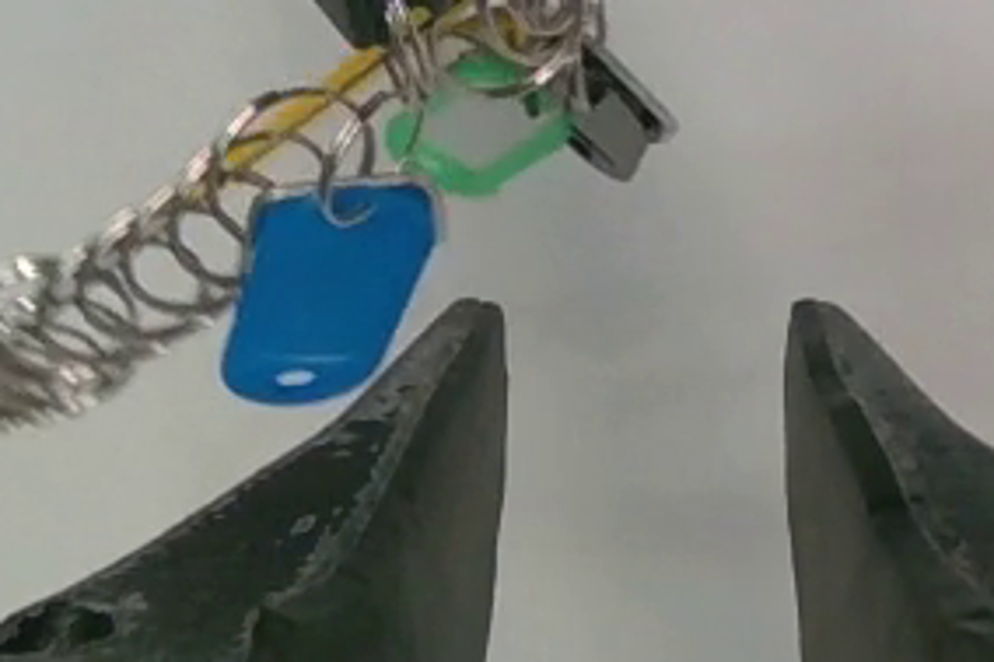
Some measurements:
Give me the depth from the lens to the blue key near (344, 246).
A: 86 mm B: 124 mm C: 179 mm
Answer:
C: 179 mm
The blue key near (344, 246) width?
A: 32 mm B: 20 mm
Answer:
B: 20 mm
